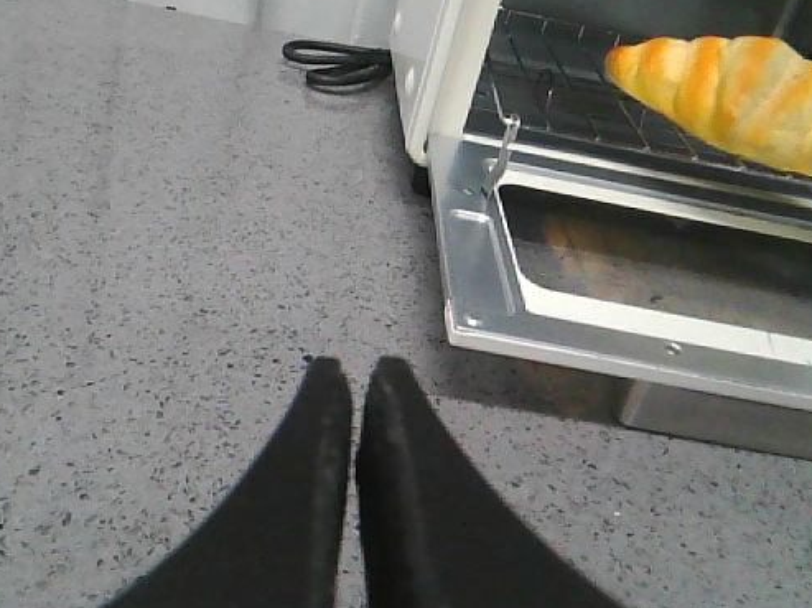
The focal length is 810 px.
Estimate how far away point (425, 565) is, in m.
0.066
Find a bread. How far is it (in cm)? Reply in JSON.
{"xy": [756, 104], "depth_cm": 37.4}
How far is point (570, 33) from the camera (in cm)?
60.7
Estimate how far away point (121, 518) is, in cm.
23.3
